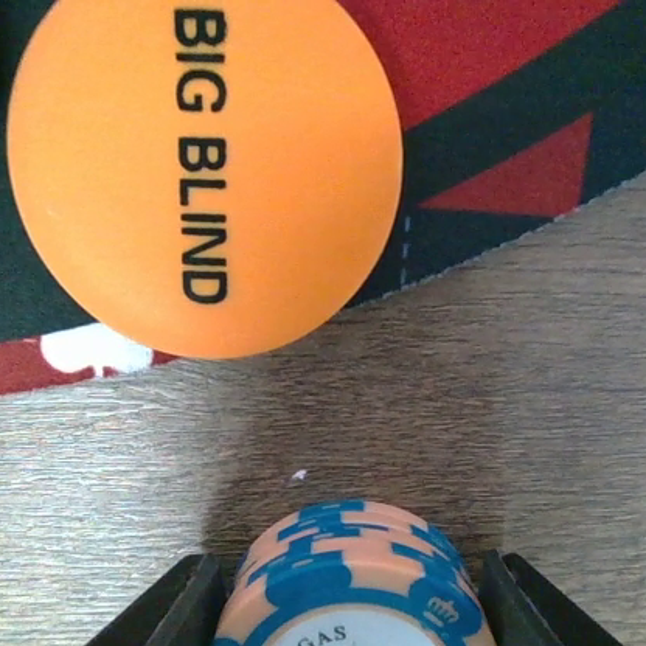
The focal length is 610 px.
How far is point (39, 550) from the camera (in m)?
0.097
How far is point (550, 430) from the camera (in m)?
0.092
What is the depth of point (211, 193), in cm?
7.5
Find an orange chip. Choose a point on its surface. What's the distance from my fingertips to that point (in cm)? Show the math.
Where the fingertips would meet: pixel (351, 591), depth ~ 9.5 cm
Orange chip: pixel (208, 156), depth ~ 7.4 cm
Ahead = object depth - fingertip depth = 7.4 - 9.5 = -2.1 cm
Right of the fingertips ~ -1.8 cm
Down from the fingertips ~ -6.1 cm
Distance = sqrt(ahead**2 + right**2 + down**2) = sqrt((-2.1)**2 + (-1.8)**2 + (-6.1)**2) = 6.7 cm
